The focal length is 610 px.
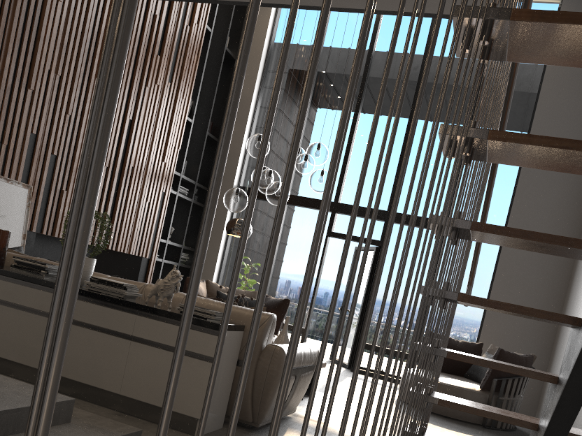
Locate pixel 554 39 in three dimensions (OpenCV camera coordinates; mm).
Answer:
(661, -440, 1664)

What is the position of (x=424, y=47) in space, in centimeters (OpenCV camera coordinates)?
(202, -255, 999)

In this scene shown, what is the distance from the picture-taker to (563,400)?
83.1 inches

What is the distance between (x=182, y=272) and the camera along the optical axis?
1020cm

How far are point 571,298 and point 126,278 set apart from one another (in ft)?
19.2

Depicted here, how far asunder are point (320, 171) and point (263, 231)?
410cm

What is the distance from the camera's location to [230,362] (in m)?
3.81

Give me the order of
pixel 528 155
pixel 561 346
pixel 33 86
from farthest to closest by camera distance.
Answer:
pixel 561 346 > pixel 33 86 > pixel 528 155

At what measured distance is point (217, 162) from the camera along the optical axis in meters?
0.37

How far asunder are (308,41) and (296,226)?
300 centimetres

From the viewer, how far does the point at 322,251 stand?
9762 mm

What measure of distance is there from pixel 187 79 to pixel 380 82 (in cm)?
307

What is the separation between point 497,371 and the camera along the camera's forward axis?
21.5 ft

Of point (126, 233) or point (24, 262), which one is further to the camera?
point (126, 233)

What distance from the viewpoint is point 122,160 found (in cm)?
774

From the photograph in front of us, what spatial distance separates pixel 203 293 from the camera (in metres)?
7.97

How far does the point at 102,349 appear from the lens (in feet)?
12.4

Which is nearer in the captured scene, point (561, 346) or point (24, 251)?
point (24, 251)

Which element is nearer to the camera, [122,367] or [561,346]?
[122,367]

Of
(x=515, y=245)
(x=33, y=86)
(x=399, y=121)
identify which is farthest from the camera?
(x=399, y=121)

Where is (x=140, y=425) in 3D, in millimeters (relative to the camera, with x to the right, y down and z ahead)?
(-896, 1229, 3481)

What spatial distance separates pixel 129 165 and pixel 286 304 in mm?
2663

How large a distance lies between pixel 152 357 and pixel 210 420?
53 centimetres
